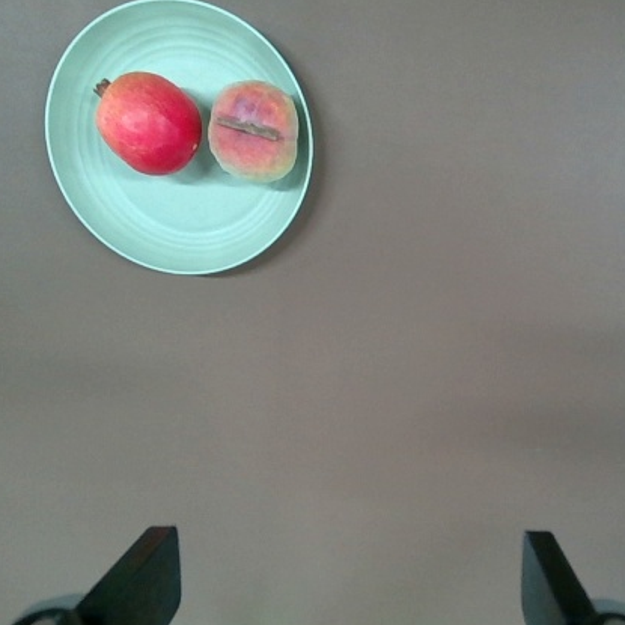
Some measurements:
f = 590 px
<question>Can you tell how far the pale green round plate is from the camera?</question>
<answer>53.3 cm</answer>
<question>Along the viewing direction, how far away is the fruit at (148, 121)?</question>
<answer>44.6 cm</answer>
<question>I'd like to know the width of the pale green round plate.</question>
<answer>22.6 cm</answer>
